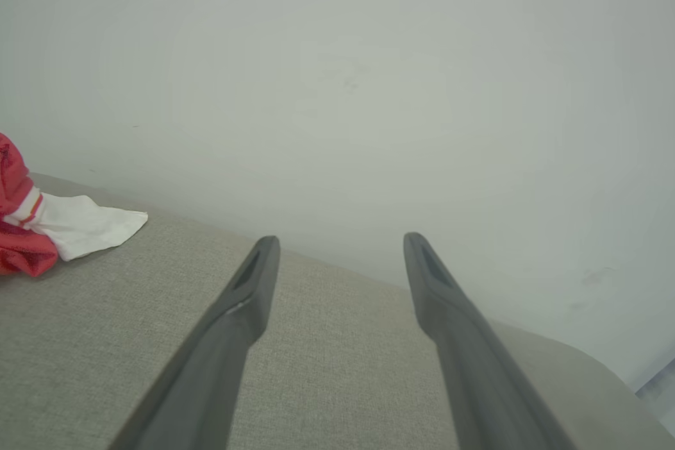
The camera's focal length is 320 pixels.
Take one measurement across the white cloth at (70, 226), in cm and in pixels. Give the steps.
Actual size ≈ 9.6 cm
Opposite edges: (15, 211), (123, 242)
Size in pixels = √((123 - 15)² + (242 - 211)²) = 112 px
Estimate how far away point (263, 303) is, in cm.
8.5
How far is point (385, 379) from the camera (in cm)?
31.5
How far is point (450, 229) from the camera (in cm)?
66.1
